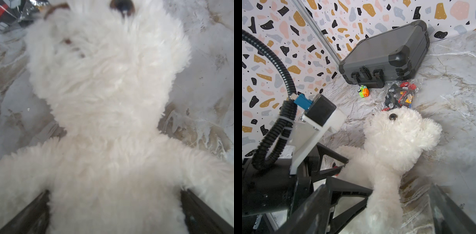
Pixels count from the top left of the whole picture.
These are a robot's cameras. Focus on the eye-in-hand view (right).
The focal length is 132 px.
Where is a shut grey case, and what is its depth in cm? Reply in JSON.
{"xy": [384, 54], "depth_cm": 41.5}
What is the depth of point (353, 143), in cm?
38.5
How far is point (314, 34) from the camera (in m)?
0.776
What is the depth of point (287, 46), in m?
0.680
